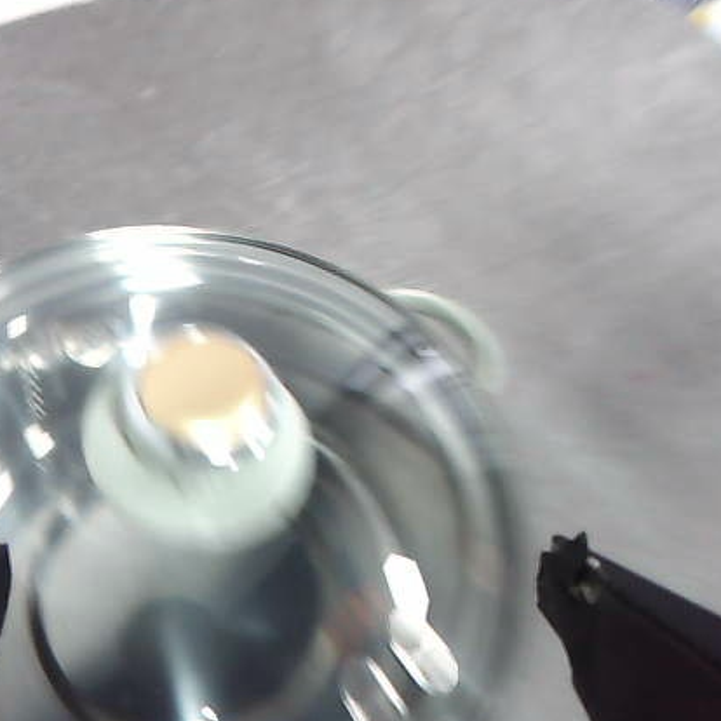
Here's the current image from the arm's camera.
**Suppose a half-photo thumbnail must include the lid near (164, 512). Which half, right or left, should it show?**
left

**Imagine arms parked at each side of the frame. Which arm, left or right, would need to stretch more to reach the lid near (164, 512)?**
right

